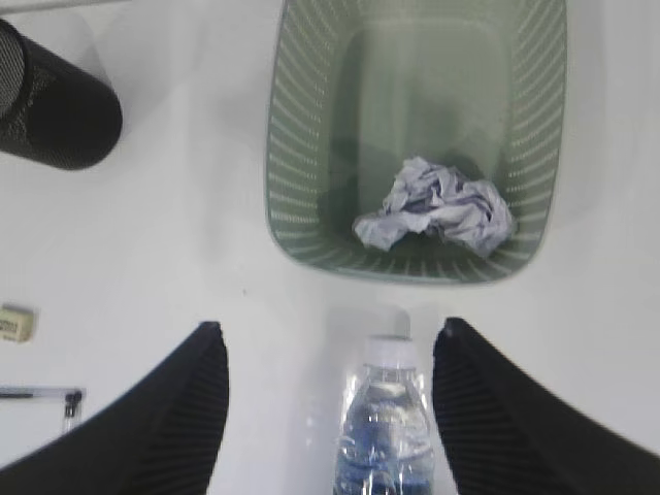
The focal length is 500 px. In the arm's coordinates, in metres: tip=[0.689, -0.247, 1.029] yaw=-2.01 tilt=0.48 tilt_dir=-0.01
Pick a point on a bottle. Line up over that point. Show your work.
Bottle: pixel (386, 451)
Spot straight below the gripper: (382, 275)
Gap right in the picture ~ 0.001 m
Gap up in the picture ~ -0.103 m
Picture right, in the arm's axes = (cos(yaw), sin(yaw)) = (cos(-2.01), sin(-2.01)) = (-0.425, -0.905)
Picture up, in the arm's axes = (-sin(yaw), cos(yaw)) = (0.905, -0.425)
Move = gap right * picture right + gap up * picture up = 0.001 * (-0.425, -0.905) + (-0.103) * (0.905, -0.425) = (-0.094, 0.043) m
Goal = tip + move = (0.689, -0.247) + (-0.094, 0.043) = (0.595, -0.204) m
Length of the move = sqrt((-0.094)**2 + 0.043**2) = 0.103 m
Lined up before the move (within 0.02 m)? 0.103 >= 0.02, so no
